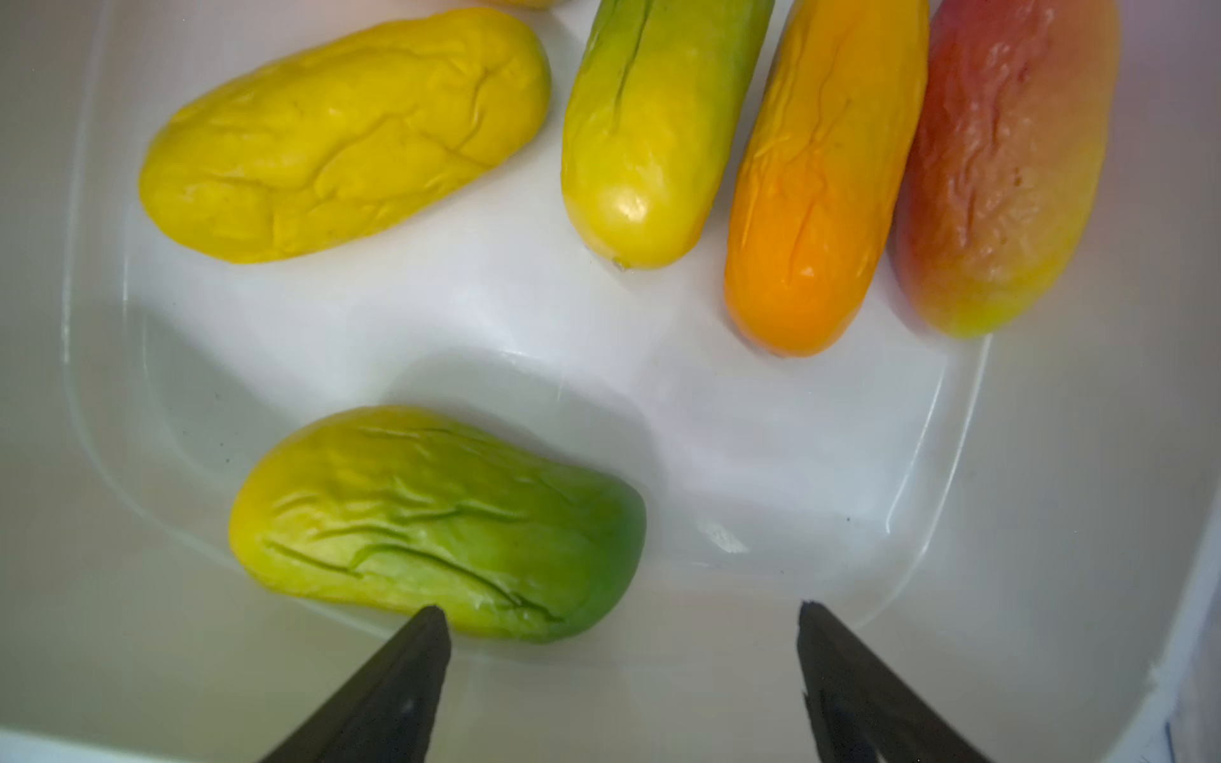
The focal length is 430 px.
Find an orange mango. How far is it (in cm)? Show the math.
Position in the image: (820, 173)
Endpoints: (746, 149), (898, 189)
Span in pixels = sqrt((898 - 746)^2 + (189 - 149)^2) = 157 px
Actual span: about 4.5 cm
Distance = focal length * actual span / span in pixels = 430 * 4.5 / 157 = 12.3 cm
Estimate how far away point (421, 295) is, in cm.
15.8
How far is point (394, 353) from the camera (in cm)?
15.8
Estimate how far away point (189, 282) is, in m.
0.152
